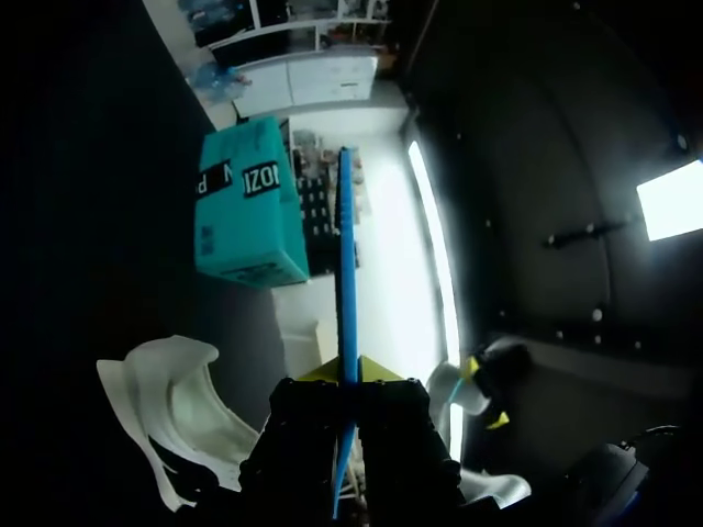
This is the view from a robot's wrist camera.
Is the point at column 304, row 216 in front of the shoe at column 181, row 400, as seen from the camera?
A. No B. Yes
A. No
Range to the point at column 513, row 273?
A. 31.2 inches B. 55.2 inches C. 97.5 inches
C. 97.5 inches
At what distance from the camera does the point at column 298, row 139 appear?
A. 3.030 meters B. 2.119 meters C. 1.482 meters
A. 3.030 meters
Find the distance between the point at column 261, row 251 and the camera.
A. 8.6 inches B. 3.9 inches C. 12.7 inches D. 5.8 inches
C. 12.7 inches
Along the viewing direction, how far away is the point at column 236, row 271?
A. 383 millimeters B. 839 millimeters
A. 383 millimeters
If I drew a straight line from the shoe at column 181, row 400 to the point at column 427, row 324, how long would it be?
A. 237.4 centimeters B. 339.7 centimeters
B. 339.7 centimeters
